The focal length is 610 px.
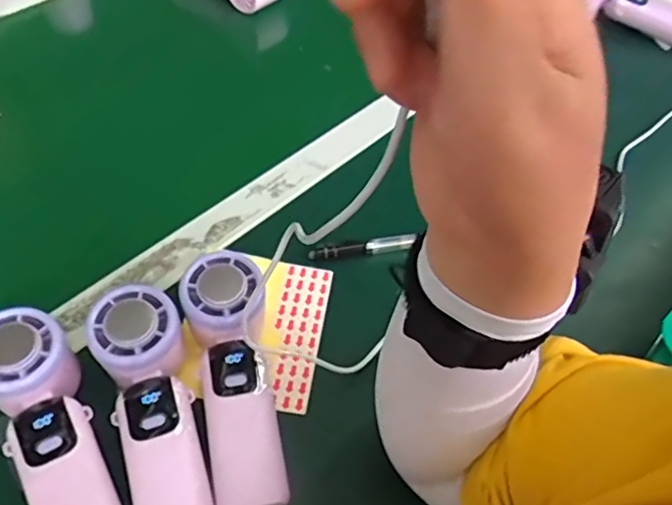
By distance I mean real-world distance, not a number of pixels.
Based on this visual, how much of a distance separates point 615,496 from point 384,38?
0.19 meters

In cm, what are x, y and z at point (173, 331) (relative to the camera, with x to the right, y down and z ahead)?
(-10.5, 5.1, 38.8)

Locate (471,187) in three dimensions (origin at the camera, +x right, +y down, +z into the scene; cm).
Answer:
(3.7, -1.8, 16.6)

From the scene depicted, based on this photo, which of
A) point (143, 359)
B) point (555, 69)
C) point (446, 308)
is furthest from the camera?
point (143, 359)

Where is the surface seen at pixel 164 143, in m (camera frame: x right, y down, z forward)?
(-0.209, -0.133, 0.746)

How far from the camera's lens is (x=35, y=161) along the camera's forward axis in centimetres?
75.3

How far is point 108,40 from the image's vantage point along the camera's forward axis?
2.278 feet

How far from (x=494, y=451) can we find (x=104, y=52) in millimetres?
624

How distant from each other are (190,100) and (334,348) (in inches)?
16.33

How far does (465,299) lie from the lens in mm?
223

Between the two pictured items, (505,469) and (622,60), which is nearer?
(505,469)

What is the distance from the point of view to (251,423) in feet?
1.20

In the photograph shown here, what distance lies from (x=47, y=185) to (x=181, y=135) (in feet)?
0.61

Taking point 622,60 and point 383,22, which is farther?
point 622,60

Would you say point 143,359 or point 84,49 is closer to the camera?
point 143,359

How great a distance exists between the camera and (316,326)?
1.457 feet

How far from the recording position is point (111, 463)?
35.7 centimetres

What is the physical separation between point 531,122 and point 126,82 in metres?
0.66

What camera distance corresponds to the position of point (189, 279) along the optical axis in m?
0.40

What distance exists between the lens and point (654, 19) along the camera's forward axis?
2.242 feet

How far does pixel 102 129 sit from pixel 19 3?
0.16 meters

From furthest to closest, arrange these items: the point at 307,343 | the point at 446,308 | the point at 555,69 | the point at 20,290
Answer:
the point at 20,290, the point at 307,343, the point at 446,308, the point at 555,69

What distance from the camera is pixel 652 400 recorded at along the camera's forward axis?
0.24 meters
